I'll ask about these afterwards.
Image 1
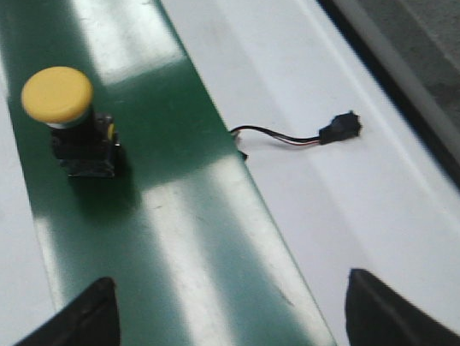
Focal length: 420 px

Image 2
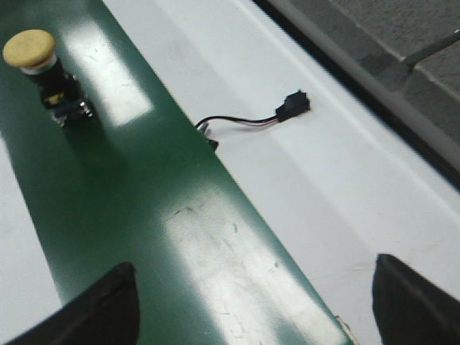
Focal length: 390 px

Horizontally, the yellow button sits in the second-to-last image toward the left.
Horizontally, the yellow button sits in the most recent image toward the left.
